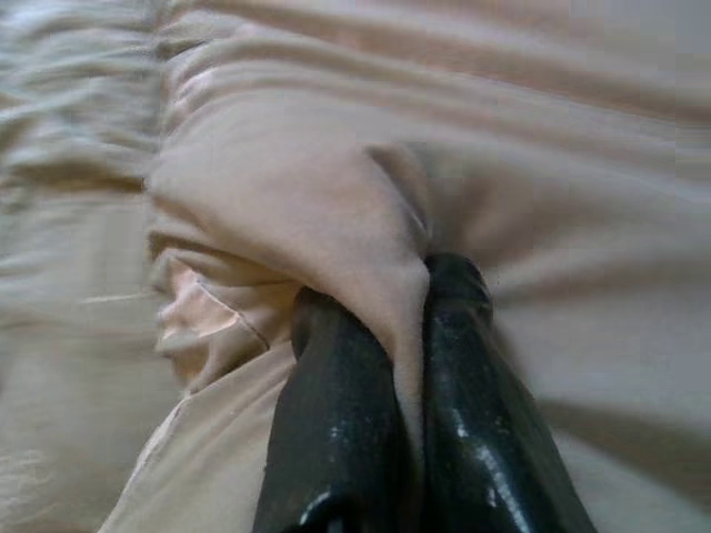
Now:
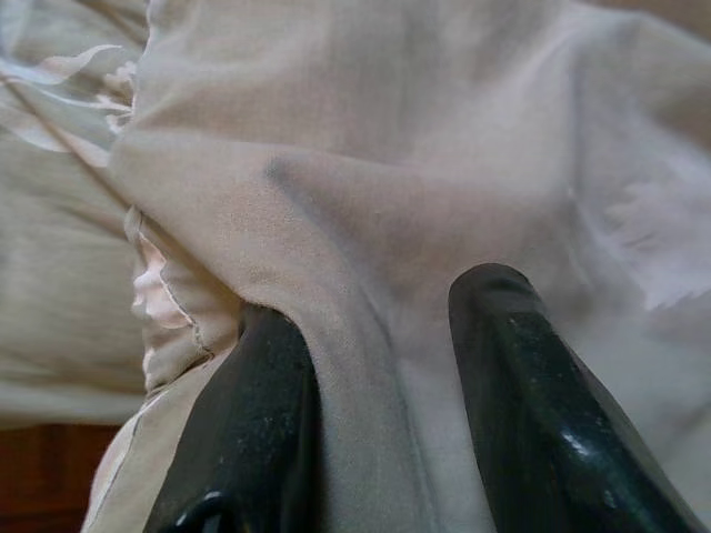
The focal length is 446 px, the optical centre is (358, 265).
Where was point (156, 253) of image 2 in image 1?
moved
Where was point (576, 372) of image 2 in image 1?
on the gripper
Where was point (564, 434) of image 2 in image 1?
on the gripper
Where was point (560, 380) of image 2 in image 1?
on the gripper
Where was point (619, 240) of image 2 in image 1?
out of view
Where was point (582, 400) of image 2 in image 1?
on the gripper
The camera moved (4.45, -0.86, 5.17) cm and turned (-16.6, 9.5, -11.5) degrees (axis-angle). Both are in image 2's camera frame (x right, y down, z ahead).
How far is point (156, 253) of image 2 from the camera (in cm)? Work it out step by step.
Match in image 1: it moved, so can't triangulate
Estimated depth ≈ 10.7 cm
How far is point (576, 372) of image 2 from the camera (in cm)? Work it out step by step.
Match in image 1: it moves with the camera, so can't triangulate
Estimated depth ≈ 6.2 cm
